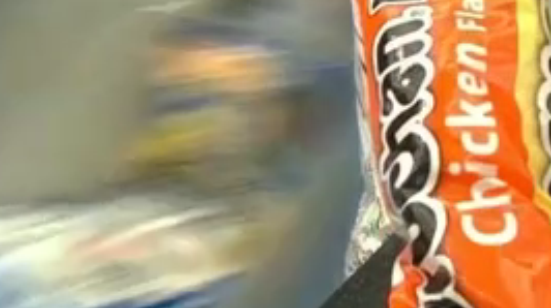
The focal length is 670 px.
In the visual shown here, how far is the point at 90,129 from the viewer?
1.323ft

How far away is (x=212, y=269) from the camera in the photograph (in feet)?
1.093

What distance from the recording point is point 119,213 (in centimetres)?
36.1

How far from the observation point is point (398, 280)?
0.074 metres

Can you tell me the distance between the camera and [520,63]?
3.29 inches

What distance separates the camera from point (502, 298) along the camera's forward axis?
0.214 ft

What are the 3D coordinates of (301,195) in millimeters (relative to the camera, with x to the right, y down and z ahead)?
(14, 21, 348)

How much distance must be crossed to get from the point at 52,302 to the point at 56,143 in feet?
0.396

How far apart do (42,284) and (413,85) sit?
0.836ft

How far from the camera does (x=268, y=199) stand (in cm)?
33.3

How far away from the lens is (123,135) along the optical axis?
40.5cm

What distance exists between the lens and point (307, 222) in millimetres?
365

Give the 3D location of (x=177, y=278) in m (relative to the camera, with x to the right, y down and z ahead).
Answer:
(-0.044, 0.057, 0.326)

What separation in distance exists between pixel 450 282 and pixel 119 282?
26.8cm

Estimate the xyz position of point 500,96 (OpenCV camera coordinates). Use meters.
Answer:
(0.028, -0.007, 0.081)
